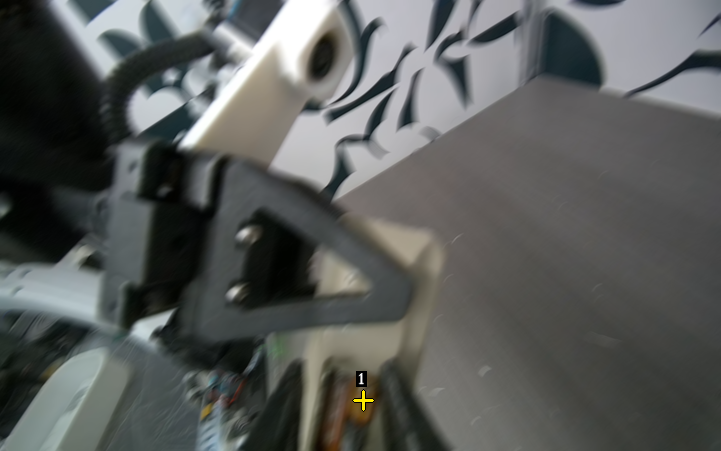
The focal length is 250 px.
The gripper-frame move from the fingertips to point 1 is 8 mm to the right, 8 mm down and 5 mm back.
